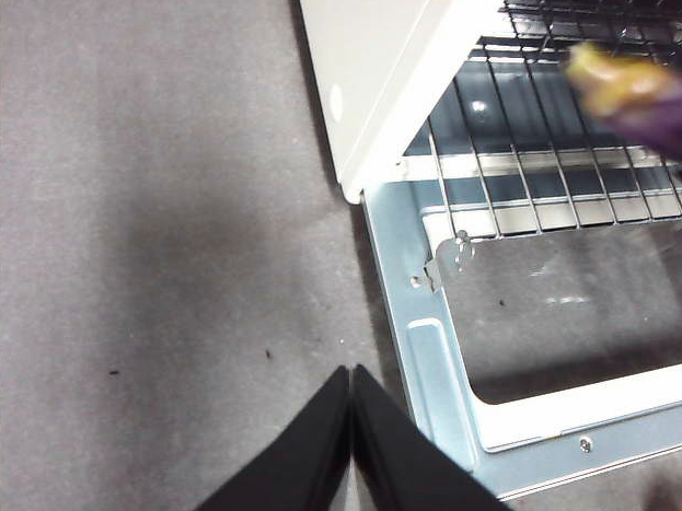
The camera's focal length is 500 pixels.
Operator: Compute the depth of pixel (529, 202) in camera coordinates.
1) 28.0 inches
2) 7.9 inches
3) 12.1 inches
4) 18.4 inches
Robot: 3
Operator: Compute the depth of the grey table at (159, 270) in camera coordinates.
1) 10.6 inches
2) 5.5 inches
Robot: 1
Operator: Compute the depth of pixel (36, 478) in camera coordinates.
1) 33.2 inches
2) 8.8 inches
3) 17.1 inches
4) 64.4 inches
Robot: 2
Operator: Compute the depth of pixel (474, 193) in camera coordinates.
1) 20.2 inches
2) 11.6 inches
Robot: 2
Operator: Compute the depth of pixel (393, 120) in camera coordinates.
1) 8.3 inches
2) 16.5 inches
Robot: 1
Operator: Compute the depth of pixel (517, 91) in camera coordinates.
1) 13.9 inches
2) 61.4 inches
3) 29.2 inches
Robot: 1
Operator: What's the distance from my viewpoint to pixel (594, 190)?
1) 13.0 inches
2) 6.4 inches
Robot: 1
